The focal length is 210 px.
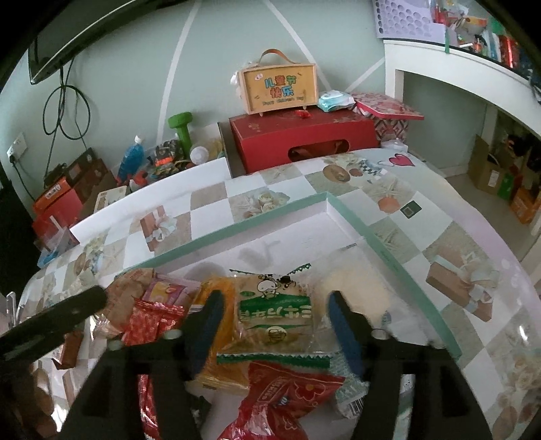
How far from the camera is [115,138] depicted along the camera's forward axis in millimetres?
462

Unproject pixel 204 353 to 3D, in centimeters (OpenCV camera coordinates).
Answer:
(-2.9, 4.8, 7.4)

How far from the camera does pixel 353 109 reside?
0.472 meters

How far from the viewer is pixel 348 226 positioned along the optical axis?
22.6 centimetres

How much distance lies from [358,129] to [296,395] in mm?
512

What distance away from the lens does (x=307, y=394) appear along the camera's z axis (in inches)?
3.91

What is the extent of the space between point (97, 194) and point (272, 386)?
65.7 centimetres

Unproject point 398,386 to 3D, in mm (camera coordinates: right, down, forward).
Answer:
(39, 46, 44)

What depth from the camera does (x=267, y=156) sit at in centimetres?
40.5

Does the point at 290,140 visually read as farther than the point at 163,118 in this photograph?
No

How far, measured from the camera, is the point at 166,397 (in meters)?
0.041

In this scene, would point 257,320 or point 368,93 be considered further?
point 368,93

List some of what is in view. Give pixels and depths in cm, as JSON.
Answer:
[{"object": "box", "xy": [379, 244], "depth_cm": 18.4}]

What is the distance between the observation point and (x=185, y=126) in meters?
0.494

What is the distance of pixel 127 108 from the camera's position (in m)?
0.418

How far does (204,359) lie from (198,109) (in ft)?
2.110

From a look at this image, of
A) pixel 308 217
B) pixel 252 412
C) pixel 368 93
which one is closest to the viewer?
pixel 252 412
